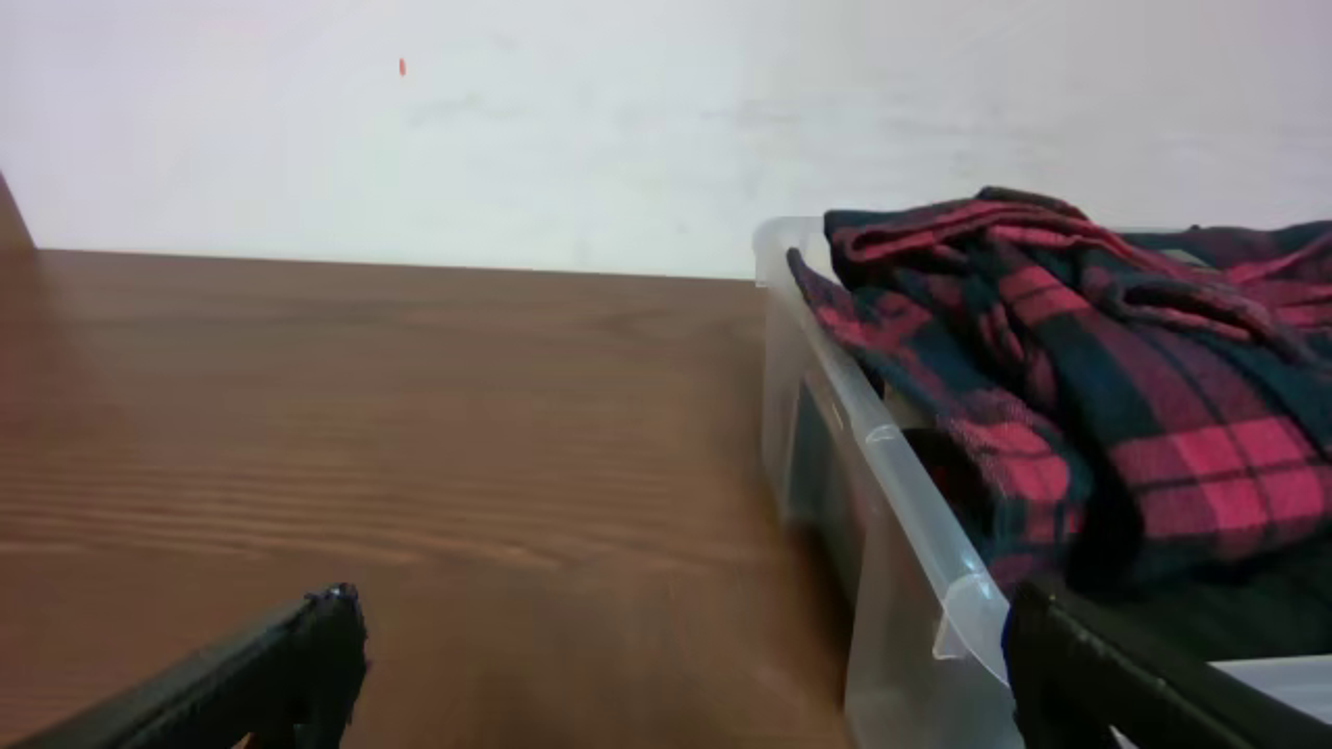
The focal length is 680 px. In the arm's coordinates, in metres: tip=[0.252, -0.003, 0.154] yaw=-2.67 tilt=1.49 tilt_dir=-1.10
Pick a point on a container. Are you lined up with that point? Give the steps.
Container: pixel (858, 446)
Spot straight below the gripper: below the image
Offset right in the image ~ 0.058 m
Offset up in the image ~ 0.094 m
Image right, in the arm's axes = (cos(yaw), sin(yaw)) = (cos(-2.67), sin(-2.67)) = (-0.891, -0.454)
Image up, in the arm's axes = (-sin(yaw), cos(yaw)) = (0.454, -0.891)
Move = offset right * image right + offset up * image up = 0.058 * (-0.891, -0.454) + 0.094 * (0.454, -0.891) = (-0.009, -0.110) m
New position = tip + move = (0.252, -0.003) + (-0.009, -0.110) = (0.243, -0.113) m
Length of the move = sqrt((-0.009)**2 + (-0.110)**2) = 0.110 m
Lined up (within 0.02 m)? 0.110 >= 0.02, so no
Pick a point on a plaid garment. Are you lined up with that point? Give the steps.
Plaid garment: pixel (1112, 367)
Spot straight below the gripper: below the image
Offset right in the image ~ 0.133 m
Offset up in the image ~ 0.109 m
Image right, in the arm's axes = (cos(yaw), sin(yaw)) = (cos(-2.67), sin(-2.67)) = (-0.891, -0.454)
Image up, in the arm's axes = (-sin(yaw), cos(yaw)) = (0.454, -0.891)
Move = offset right * image right + offset up * image up = 0.133 * (-0.891, -0.454) + 0.109 * (0.454, -0.891) = (-0.069, -0.158) m
New position = tip + move = (0.252, -0.003) + (-0.069, -0.158) = (0.183, -0.161) m
Length of the move = sqrt((-0.069)**2 + (-0.158)**2) = 0.172 m
Lined up (within 0.02 m)? 0.172 >= 0.02, so no
